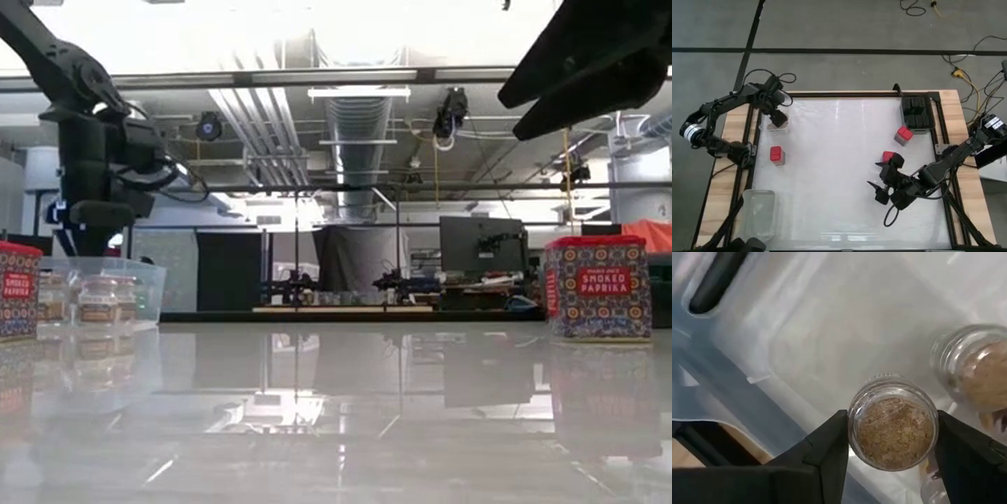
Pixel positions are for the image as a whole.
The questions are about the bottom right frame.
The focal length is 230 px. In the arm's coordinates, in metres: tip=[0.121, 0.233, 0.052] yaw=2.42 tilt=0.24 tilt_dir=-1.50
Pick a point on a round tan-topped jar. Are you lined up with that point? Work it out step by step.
Round tan-topped jar: at (891, 431)
Spot straight below the gripper: (891, 419)
Error right in the picture ≈ 0.002 m
Error up in the picture ≈ 0.003 m
Picture right, in the arm's axes = (cos(yaw), sin(yaw)) = (cos(2.42), sin(2.42)) = (-0.751, 0.661)
Picture up, in the arm's axes = (-sin(yaw), cos(yaw)) = (-0.661, -0.751)
Move = error right × picture right + error up × picture up = 0.002 × (-0.751, 0.661) + 0.003 × (-0.661, -0.751) = (-0.003, -0.001) m
New position = tip + move = (0.121, 0.233) + (-0.003, -0.001) = (0.118, 0.232) m
Distance to move = √((-0.003)² + (-0.001)²) = 0.003 m
Lined up (within 0.02 m)? 0.003 < 0.02, so yes
